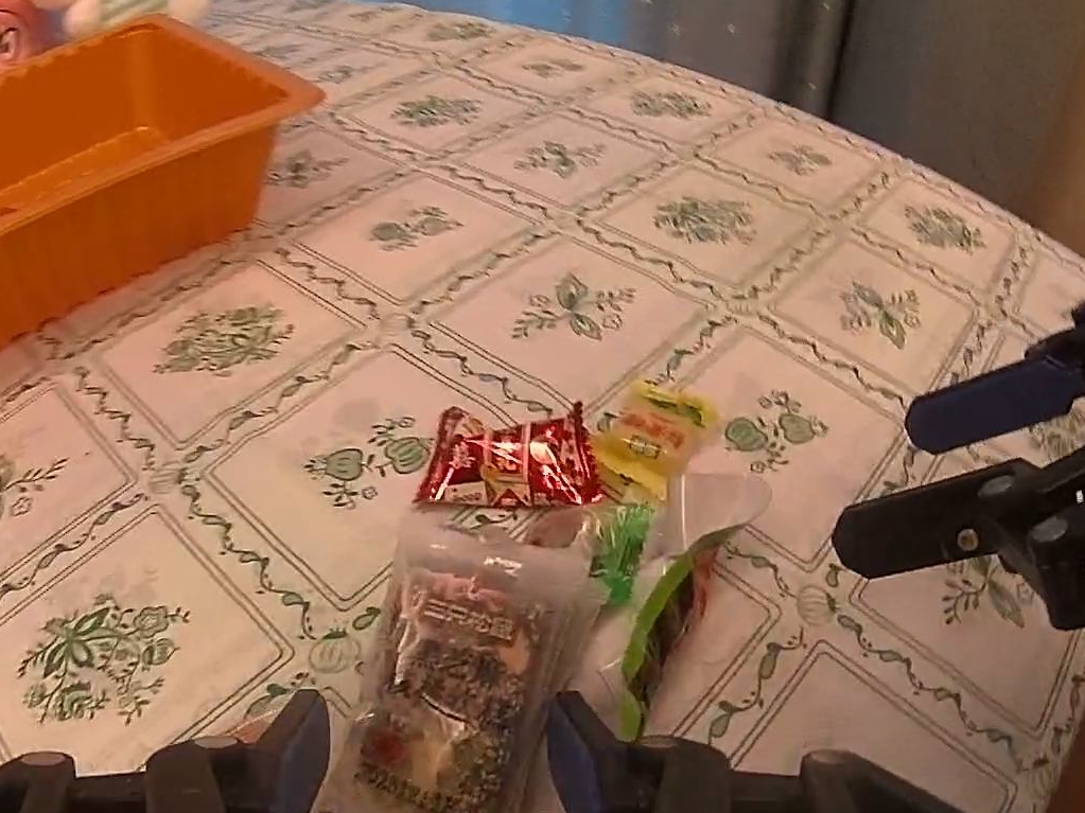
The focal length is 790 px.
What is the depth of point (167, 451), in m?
0.26
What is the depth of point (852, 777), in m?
0.08
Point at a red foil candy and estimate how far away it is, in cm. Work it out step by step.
Position in the image: (517, 460)
Endpoints: (430, 461), (595, 453)
Span in pixels = √((595 - 430)² + (461 - 453)²) = 165 px
Physical span ≈ 4.9 cm
Distance from the camera = focal length × physical span / span in pixels = 790 × 4.9 / 165 = 23.5 cm
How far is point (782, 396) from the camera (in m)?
0.26
